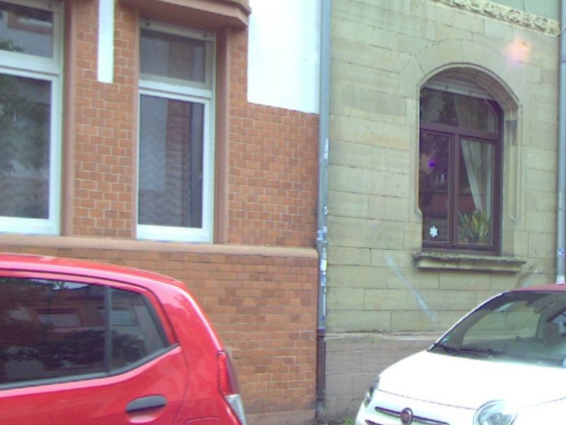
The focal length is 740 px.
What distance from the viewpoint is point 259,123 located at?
7.31 meters

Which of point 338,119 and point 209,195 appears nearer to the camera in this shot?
point 209,195

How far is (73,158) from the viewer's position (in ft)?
20.9

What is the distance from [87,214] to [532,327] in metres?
3.95

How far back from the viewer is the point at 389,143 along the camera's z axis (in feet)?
26.3

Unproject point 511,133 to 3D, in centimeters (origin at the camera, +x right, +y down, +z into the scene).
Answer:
(276, -91, 896)

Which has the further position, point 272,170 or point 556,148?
point 556,148

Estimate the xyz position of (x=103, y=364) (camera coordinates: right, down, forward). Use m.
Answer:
(-0.77, 0.63, 3.17)

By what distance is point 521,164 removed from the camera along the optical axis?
895 cm

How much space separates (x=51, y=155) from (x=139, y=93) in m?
1.14

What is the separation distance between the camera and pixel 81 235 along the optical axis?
627 centimetres

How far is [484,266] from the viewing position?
8.60m

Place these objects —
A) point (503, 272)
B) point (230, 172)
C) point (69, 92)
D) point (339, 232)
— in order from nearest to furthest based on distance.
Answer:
point (69, 92) → point (230, 172) → point (339, 232) → point (503, 272)

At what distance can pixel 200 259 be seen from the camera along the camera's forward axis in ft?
22.1

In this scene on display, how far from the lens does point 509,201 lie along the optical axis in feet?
29.3

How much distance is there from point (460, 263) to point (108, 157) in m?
4.12

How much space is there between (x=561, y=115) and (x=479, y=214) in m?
1.52

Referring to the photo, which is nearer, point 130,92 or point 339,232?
point 130,92

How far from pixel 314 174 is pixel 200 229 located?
1.25m

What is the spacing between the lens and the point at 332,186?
759 cm

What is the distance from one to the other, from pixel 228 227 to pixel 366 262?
1.59 m

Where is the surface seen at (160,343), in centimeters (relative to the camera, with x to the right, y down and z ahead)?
(-54, 56, 328)

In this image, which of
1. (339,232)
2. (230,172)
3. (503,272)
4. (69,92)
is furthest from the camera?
(503,272)
